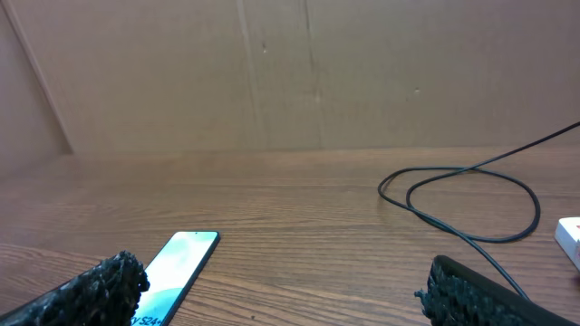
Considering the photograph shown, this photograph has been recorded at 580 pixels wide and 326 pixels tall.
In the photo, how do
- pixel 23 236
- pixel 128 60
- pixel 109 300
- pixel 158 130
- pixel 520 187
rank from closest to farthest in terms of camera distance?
pixel 109 300
pixel 520 187
pixel 23 236
pixel 128 60
pixel 158 130

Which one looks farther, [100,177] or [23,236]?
[100,177]

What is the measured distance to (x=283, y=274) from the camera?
342 mm

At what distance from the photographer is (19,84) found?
32.36 inches

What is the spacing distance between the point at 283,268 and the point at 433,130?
0.406m

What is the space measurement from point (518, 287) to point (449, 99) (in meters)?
0.360

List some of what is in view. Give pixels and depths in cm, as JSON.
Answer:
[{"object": "brown cardboard wall", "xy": [299, 73], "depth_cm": 60.4}]

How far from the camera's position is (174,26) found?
64.5 centimetres

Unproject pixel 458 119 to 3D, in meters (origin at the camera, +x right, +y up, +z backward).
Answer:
(0.319, 0.079, -0.545)

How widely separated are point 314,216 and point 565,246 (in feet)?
0.925

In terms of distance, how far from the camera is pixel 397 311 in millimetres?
276

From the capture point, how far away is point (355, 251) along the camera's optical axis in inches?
14.04

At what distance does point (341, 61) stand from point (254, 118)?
0.766ft

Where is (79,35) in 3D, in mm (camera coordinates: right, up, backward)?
(-529, 320, -739)

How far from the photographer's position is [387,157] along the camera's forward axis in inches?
22.42

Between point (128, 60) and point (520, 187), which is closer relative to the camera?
point (520, 187)

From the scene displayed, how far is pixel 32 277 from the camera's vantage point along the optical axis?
16.59 inches

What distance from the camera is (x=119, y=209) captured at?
563 millimetres
